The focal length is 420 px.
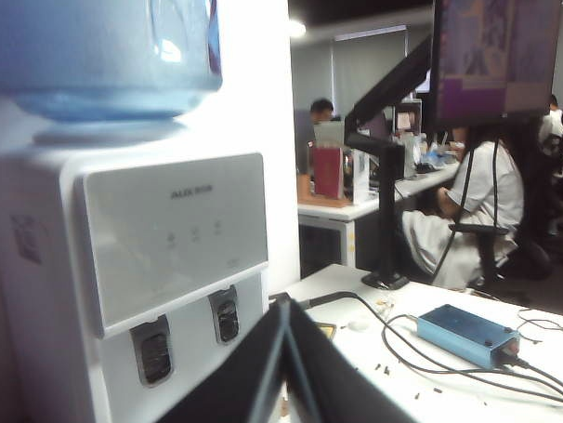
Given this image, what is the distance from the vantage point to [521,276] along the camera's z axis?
211.3 centimetres

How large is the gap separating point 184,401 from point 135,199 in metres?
0.388

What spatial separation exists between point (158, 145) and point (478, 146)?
187.5 cm

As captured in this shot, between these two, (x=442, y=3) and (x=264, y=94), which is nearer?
(x=442, y=3)

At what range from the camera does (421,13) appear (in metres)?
4.244

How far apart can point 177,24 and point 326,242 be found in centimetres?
136.0

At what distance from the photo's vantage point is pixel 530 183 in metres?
2.085

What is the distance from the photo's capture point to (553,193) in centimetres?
224.0

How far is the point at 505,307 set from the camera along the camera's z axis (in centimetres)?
87.1

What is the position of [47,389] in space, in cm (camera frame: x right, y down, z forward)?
(-29.5, 22.4, 53.8)

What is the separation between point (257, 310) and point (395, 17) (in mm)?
4444

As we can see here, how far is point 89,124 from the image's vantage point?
1.529 feet

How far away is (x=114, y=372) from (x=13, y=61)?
1.072ft

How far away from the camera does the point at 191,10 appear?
480 mm

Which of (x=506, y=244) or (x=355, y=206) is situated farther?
(x=506, y=244)

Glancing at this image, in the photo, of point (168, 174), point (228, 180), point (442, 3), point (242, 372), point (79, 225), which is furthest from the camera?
point (442, 3)

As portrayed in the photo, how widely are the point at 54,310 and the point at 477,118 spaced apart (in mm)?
727

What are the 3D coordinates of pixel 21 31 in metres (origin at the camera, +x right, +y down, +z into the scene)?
(-0.239, -0.166, 0.390)

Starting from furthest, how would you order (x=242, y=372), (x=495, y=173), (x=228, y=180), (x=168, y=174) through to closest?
(x=495, y=173), (x=228, y=180), (x=168, y=174), (x=242, y=372)

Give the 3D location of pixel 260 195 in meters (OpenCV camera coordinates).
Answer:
(-0.027, -0.021, 0.545)

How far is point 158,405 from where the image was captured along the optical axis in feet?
1.742

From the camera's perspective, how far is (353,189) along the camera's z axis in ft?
5.726

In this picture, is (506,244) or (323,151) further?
(506,244)
